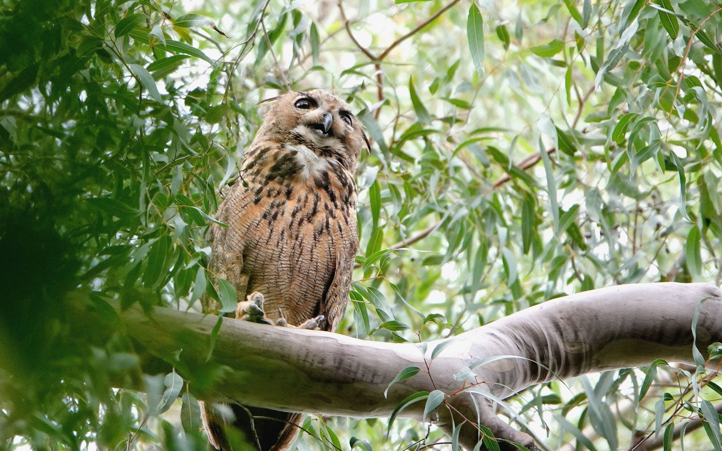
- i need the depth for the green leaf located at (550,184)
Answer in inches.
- About 60.8 in
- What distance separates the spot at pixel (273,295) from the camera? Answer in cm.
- About 150.3 cm
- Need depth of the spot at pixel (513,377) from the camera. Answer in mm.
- About 1348 mm
